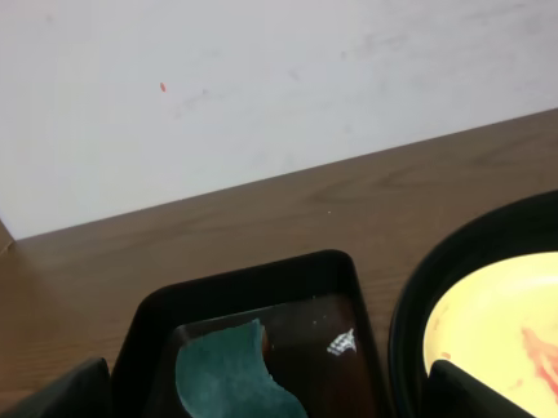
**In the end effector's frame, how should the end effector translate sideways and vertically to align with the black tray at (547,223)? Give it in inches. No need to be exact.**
9 right / 3 down

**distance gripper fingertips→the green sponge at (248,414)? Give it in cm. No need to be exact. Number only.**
18

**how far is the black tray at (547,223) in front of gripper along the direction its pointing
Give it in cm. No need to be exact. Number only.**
25

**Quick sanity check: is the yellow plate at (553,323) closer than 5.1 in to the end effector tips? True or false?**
false

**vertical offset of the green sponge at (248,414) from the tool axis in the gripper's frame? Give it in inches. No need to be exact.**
6 down

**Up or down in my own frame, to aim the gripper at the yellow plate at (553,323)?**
down

